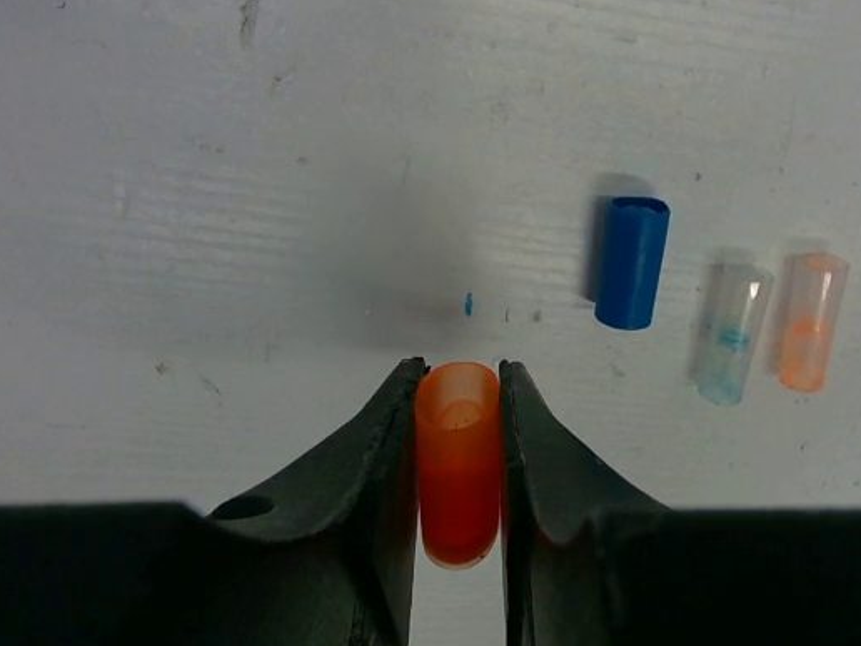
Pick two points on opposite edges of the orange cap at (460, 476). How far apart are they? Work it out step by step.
Physical size ≈ 3.6 cm
Opposite edges: (455, 362), (464, 566)
Size in pixels = √((464 - 455)² + (566 - 362)²) = 204 px
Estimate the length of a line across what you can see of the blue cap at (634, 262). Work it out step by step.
Physical size ≈ 1.5 cm
Opposite edges: (601, 257), (660, 267)
Size in pixels = √((660 - 601)² + (267 - 257)²) = 60 px
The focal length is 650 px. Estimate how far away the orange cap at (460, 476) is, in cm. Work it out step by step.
Distance = focal length × physical size / size in pixels = 650 × 3.6 / 204 = 11.5 cm
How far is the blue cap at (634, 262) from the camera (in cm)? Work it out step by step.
Distance = focal length × physical size / size in pixels = 650 × 1.5 / 60 = 16.2 cm
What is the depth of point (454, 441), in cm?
11.2
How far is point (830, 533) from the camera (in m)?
0.034
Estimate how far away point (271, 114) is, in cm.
14.3
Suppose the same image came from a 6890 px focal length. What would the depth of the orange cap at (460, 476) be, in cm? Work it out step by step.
Distance = focal length × physical size / size in pixels = 6890 × 3.6 / 204 = 121.6 cm
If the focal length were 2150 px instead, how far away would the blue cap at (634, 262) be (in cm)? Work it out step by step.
Distance = focal length × physical size / size in pixels = 2150 × 1.5 / 60 = 53.8 cm
